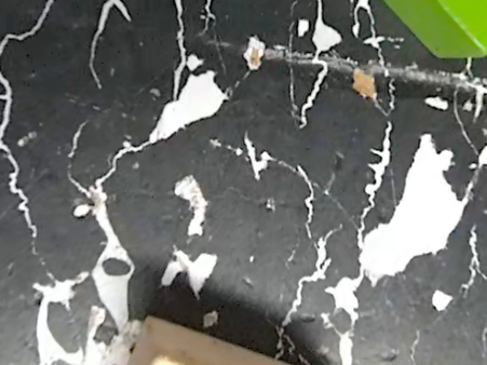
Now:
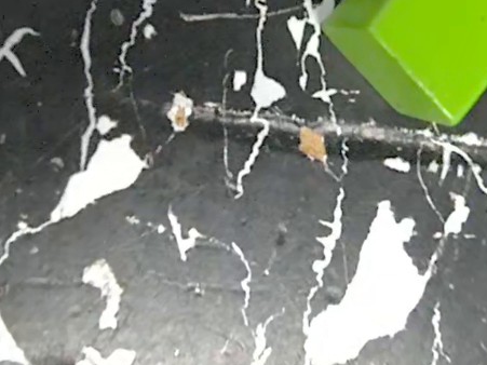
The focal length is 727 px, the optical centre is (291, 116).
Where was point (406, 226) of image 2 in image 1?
[445, 157]
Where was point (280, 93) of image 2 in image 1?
[336, 39]
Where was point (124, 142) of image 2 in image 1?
[209, 77]
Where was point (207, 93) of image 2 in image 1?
[276, 38]
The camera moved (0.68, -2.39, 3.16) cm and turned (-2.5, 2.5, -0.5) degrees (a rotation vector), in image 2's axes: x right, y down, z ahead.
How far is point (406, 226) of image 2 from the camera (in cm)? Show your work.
Same point in image 1: (445, 157)
Lens distortion: small, but non-square pixels can throw off triangulation
Estimated depth ≈ 18.5 cm
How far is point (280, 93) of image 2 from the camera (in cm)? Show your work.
Same point in image 1: (336, 39)
Lens distortion: small
Corrected for the turn = (336, 39) rotated by (2.5, -2.5, 0.5) degrees = (305, 7)
Disparity in y = 7 − 93 = -86 px
Pixels from centre = 7 − 116 = -109 px
Depth = (focal length × move down − pixels from centre × move ahead) / disparity = (727 × (-2.39) − (-109) × 3.16) / (-86) = (-1737.53 − (-344.44)) / (-86) = -1393.09 / (-86) = 16.2 cm
